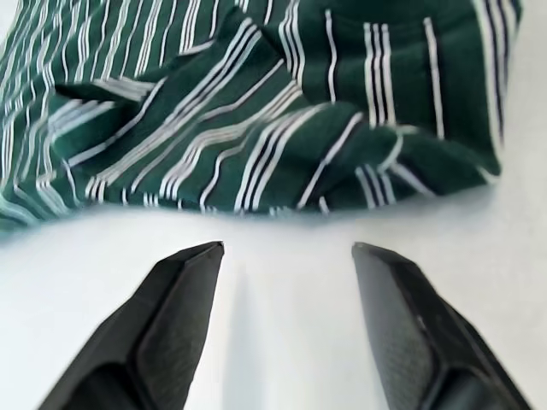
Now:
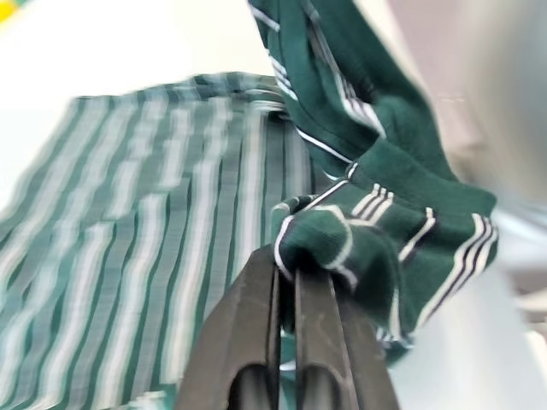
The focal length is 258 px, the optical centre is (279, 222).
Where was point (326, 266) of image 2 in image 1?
moved
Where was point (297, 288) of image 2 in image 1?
on the gripper
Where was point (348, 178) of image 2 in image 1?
moved
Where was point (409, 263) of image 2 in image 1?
moved
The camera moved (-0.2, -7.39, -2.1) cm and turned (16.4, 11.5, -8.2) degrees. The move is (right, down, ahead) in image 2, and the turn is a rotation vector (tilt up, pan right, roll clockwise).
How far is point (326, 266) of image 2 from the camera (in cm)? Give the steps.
Same point in image 1: it moved, so can't triangulate
Estimated depth ≈ 6.8 cm
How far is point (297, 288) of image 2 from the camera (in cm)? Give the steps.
Same point in image 1: it moves with the camera, so can't triangulate
Estimated depth ≈ 6.5 cm
